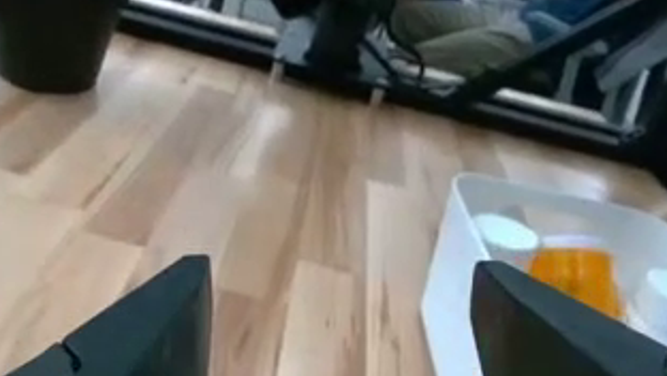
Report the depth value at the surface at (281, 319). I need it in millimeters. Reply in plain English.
It's 369 mm away.
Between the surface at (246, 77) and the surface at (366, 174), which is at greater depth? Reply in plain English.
Farther: the surface at (246, 77)
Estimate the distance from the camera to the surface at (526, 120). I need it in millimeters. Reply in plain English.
About 756 mm.
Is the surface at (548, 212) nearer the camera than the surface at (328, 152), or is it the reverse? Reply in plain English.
That would be the surface at (548, 212).
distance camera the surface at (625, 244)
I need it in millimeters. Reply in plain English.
Its depth is about 416 mm.
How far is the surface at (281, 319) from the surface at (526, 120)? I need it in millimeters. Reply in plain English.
~474 mm
